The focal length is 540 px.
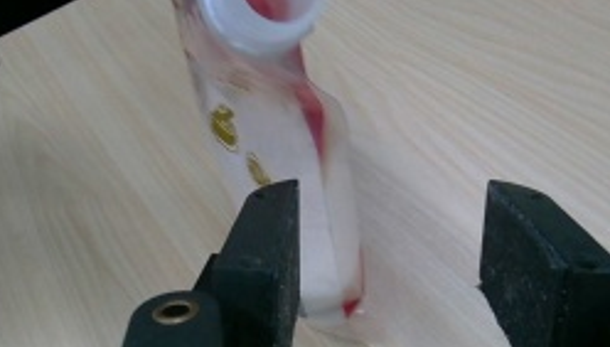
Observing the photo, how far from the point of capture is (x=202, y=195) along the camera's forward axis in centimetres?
31.8

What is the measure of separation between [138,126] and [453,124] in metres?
0.20

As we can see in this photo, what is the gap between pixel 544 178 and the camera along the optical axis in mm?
284

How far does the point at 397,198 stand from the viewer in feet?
0.96

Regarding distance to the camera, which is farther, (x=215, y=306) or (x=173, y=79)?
(x=173, y=79)

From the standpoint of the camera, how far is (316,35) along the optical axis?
391 millimetres

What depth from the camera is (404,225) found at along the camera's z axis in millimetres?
282

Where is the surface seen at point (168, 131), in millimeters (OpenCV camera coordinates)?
(-87, -27, 355)

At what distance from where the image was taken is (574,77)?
0.33m

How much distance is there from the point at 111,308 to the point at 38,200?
99 millimetres

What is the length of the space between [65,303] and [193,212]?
8.1cm

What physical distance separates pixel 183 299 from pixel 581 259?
0.179 feet

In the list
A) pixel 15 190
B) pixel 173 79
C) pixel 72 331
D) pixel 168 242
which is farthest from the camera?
pixel 173 79

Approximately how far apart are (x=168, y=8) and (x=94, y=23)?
0.06m

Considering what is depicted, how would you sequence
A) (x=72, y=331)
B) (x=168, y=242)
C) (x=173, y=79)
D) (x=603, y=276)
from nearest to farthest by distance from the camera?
(x=603, y=276), (x=72, y=331), (x=168, y=242), (x=173, y=79)

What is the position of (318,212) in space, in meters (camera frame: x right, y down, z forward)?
(0.004, 0.012, 0.165)

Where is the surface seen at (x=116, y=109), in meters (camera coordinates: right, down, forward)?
(-0.127, -0.043, 0.377)

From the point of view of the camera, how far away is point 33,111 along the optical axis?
39.0 cm

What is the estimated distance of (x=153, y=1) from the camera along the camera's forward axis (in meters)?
0.45

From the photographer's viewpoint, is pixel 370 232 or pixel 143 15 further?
pixel 143 15

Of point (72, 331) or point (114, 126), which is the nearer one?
point (72, 331)

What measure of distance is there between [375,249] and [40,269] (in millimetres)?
186

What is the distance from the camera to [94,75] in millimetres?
404
